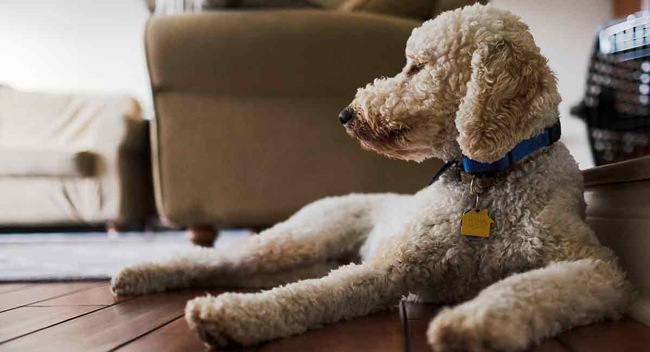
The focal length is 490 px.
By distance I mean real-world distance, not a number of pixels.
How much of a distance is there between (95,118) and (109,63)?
205cm

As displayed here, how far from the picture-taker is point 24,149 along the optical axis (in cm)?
335

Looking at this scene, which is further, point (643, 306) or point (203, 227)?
point (203, 227)

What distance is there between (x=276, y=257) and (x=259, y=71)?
941 mm

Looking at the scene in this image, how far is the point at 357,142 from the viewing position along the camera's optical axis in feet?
7.37

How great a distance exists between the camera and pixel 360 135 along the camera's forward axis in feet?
3.80

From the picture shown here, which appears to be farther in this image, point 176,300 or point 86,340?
point 176,300

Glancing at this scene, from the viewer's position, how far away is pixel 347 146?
7.31 ft

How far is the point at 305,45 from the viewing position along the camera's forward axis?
6.83 ft

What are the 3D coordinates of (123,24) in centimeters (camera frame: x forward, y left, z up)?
(617, 254, 191)

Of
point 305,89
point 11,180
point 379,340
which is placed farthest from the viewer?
point 11,180

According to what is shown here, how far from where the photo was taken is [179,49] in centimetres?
202

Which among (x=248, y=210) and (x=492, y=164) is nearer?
(x=492, y=164)

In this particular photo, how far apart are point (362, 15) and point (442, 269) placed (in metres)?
1.40

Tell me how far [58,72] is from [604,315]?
261 inches

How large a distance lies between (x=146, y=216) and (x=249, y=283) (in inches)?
84.9

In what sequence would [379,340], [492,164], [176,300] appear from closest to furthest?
[379,340] < [492,164] < [176,300]

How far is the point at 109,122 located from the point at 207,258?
2143 mm

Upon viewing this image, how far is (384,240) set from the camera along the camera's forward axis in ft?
4.18

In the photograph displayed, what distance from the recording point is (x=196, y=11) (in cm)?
211

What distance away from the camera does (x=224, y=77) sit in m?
2.10

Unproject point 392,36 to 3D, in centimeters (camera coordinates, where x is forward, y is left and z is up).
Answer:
(216, -30, 61)

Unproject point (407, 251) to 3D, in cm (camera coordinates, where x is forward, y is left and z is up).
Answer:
(111, -19, -17)
